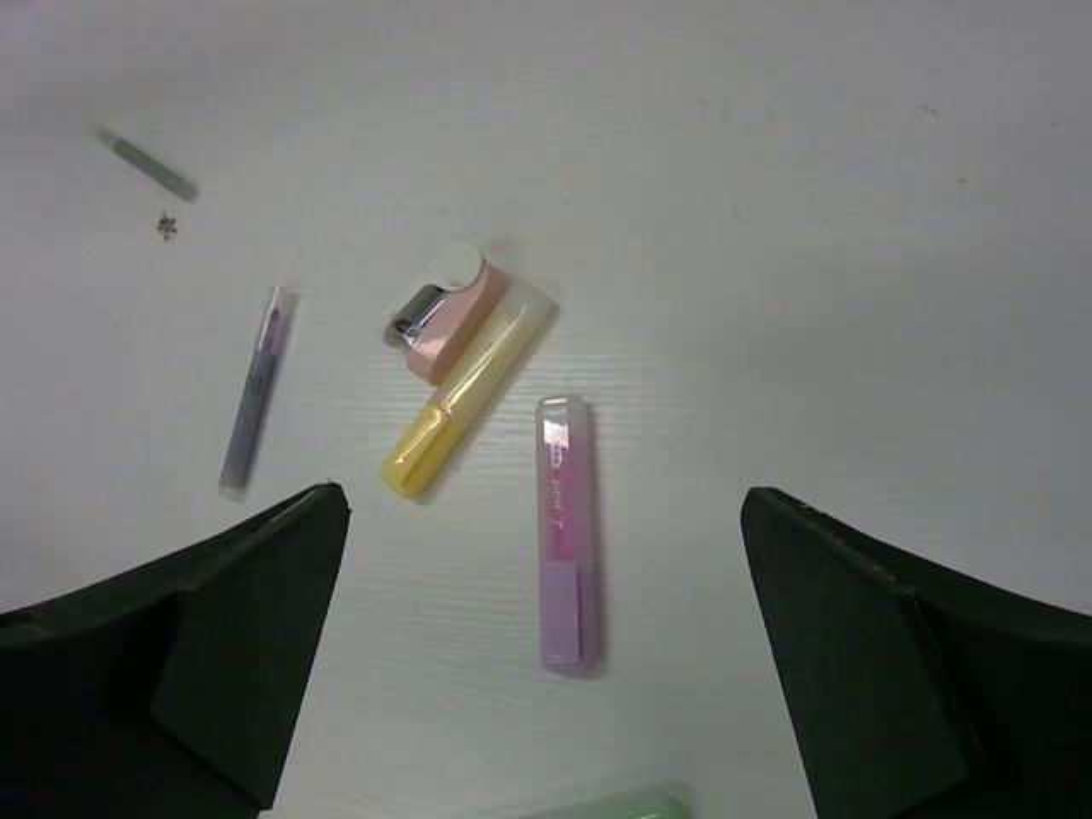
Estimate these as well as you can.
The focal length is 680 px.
In the real world, how wide is the pink highlighter?
A. 14 mm
B. 25 mm
=> B. 25 mm
Could you tell me how long the pink highlighter is in the real world?
A. 117 mm
B. 190 mm
=> A. 117 mm
Say the depth of the table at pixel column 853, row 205.
A. 502 mm
B. 291 mm
C. 867 mm
D. 169 mm
=> B. 291 mm
